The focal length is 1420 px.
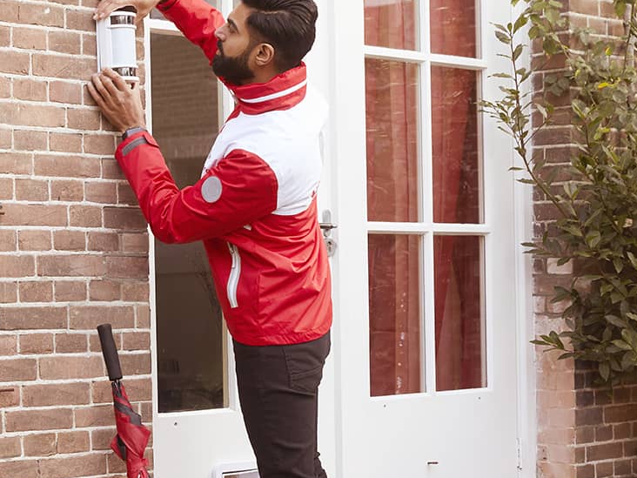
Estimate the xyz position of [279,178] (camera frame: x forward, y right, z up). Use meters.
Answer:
(3.90, -0.10, 0.16)

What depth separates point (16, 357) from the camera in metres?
3.97

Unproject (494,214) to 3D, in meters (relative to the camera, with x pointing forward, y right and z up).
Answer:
(5.57, 0.69, 0.10)

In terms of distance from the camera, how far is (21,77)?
4008 mm

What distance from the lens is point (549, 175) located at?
17.8 feet

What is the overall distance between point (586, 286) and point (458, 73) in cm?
97

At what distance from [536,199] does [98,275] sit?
2.10 meters

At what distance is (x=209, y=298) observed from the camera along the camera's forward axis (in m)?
4.75

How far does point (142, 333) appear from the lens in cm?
421

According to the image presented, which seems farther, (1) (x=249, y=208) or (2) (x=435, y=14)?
(2) (x=435, y=14)

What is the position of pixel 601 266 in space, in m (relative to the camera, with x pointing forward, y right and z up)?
(5.45, 1.09, -0.11)

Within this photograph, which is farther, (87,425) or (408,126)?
(408,126)

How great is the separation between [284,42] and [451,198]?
1679 millimetres

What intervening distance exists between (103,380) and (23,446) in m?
0.31

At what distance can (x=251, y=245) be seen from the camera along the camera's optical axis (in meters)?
3.99

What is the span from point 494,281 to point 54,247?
2095 millimetres

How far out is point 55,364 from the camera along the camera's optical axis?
4040mm

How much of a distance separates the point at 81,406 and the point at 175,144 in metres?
0.99

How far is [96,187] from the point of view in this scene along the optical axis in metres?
4.14

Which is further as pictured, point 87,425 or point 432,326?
point 432,326

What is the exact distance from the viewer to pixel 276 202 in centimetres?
393
